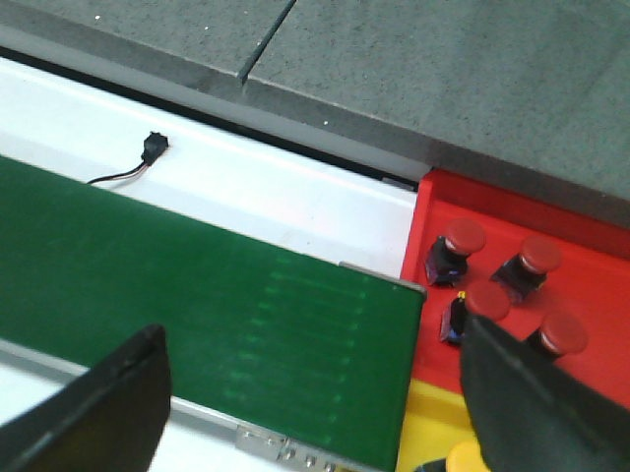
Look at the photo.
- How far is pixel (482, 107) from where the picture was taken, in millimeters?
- 531 mm
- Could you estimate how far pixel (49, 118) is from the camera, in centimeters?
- 57 cm
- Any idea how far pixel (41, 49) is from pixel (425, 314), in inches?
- 21 in
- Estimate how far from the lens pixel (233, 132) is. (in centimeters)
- 59 cm
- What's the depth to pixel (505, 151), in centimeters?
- 49 cm
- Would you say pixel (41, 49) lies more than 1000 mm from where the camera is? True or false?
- false
